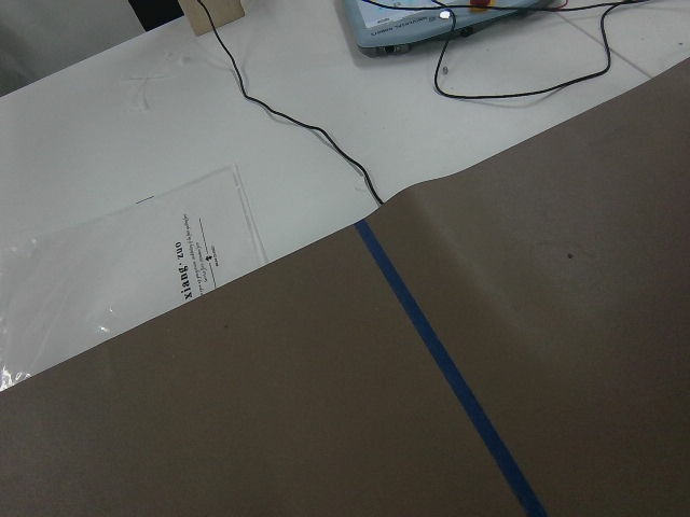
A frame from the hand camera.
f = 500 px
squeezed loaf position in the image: Not in view
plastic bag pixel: (128,280)
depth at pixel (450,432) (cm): 31.7
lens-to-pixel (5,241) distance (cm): 66.1
